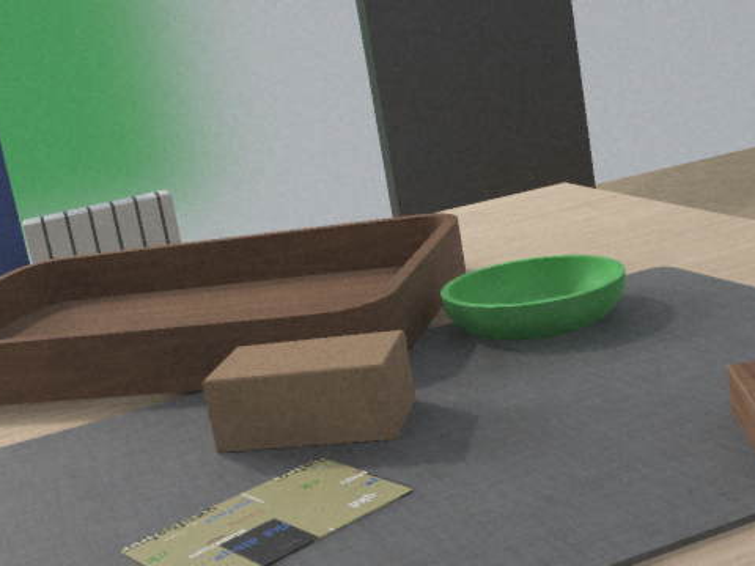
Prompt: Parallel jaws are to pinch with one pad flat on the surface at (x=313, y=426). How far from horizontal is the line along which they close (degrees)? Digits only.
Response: 0

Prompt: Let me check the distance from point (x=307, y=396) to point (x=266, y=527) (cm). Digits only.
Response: 7

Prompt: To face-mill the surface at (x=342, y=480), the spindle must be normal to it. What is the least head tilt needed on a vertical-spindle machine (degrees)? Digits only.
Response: 0

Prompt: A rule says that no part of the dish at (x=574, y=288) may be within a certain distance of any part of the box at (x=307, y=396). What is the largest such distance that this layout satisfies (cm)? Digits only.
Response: 6

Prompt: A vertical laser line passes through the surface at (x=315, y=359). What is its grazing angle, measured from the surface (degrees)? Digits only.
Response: 90

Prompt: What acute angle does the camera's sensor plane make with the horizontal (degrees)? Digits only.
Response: 77

